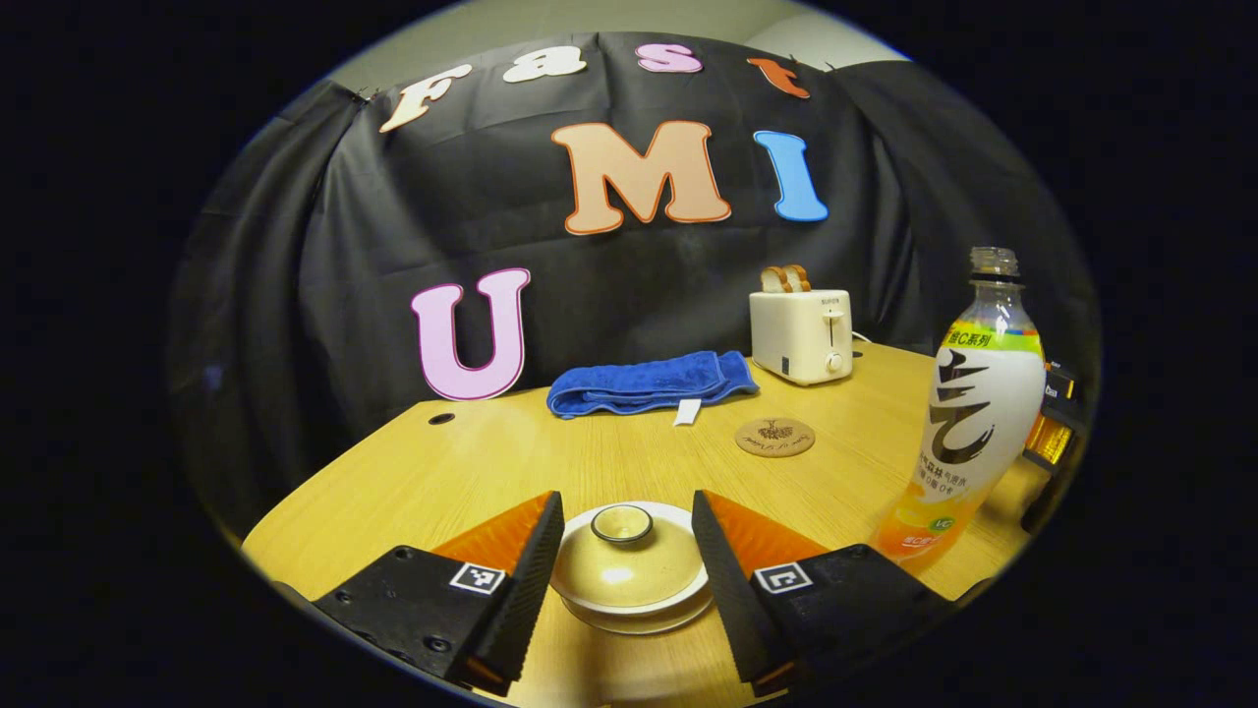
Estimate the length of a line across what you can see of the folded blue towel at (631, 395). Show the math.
Physical size ≈ 32.3 cm
Edges: (548, 407), (753, 379)
Size in the image = √((753 - 548)² + (407 - 379)²) = 207 px
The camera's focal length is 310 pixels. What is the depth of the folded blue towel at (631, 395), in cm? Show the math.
Distance from the camera = focal length × physical size / size in the image = 310 × 32.3 / 207 = 48.4 cm
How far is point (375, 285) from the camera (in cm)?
49.5
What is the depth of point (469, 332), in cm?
56.9
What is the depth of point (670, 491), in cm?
26.1
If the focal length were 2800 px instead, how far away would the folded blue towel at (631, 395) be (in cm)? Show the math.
Distance from the camera = focal length × physical size / size in the image = 2800 × 32.3 / 207 = 436.9 cm
